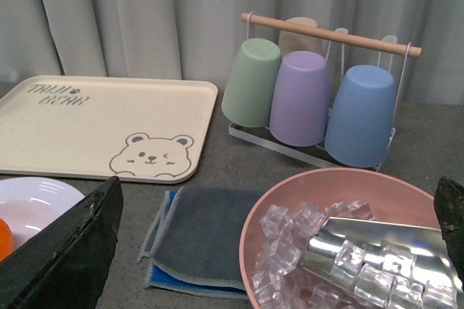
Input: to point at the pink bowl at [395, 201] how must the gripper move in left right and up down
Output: Right 14.5 cm; down 20.3 cm.
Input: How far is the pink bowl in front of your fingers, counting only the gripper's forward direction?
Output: 19.9 cm.
